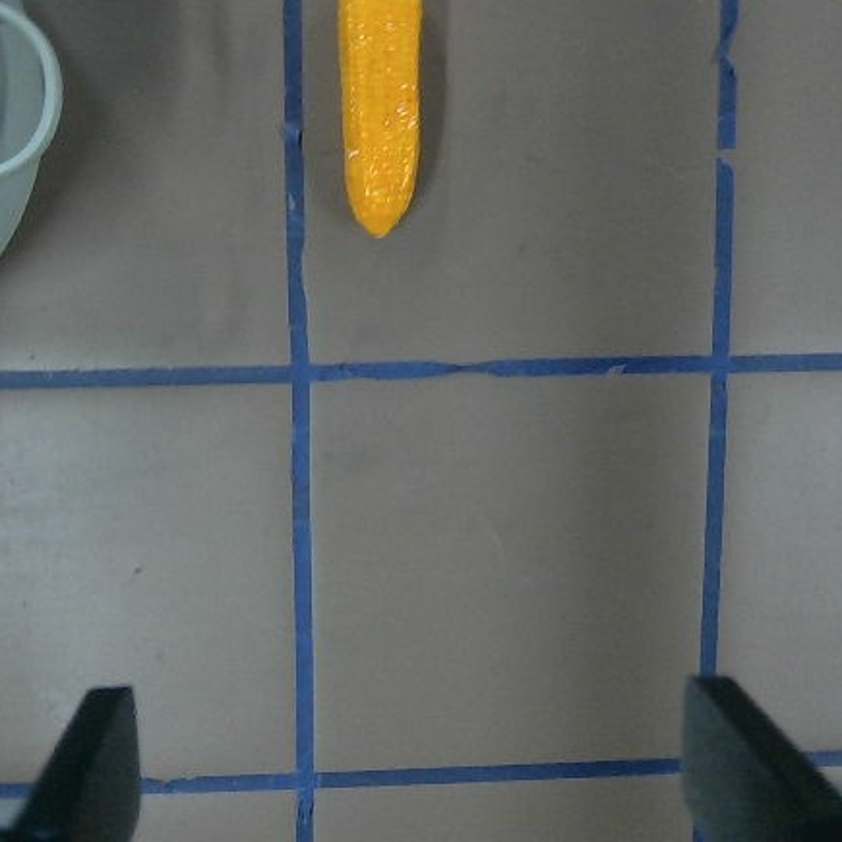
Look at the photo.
- the corn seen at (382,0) axial distance ahead of gripper (m): 0.300
- Image-frame vertical shift to point the jaws at the corn: up
